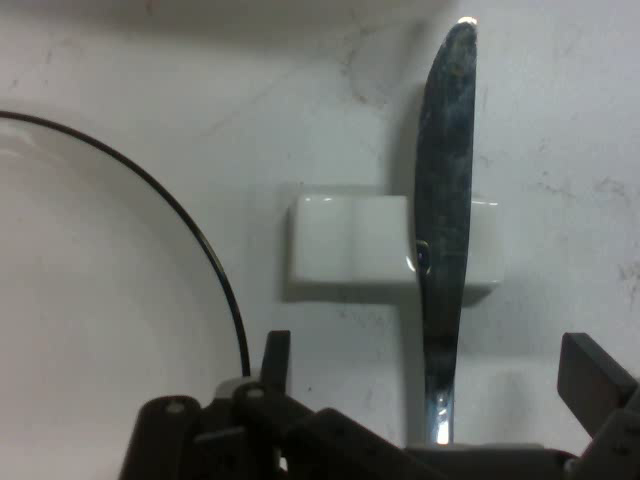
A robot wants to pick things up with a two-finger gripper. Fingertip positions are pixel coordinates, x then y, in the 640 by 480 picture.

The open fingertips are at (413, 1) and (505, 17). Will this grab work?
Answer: No

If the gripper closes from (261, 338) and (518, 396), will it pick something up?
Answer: No

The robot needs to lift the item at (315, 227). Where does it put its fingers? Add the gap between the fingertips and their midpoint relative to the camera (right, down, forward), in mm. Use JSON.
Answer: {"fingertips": [[332, 161], [541, 210]], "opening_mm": 75, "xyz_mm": [41, -19, 213]}

